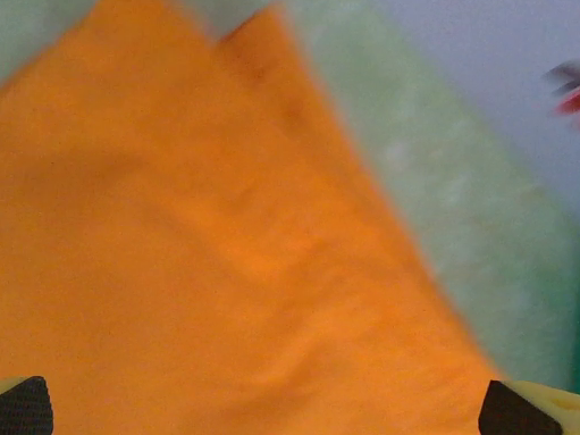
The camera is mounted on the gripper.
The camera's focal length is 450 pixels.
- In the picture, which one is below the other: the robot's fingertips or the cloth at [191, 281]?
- the robot's fingertips
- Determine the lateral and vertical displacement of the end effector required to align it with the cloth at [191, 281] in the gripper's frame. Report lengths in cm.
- left by 3.2 centimeters / down by 3.8 centimeters
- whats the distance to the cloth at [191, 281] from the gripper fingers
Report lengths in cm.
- 10.1 centimeters
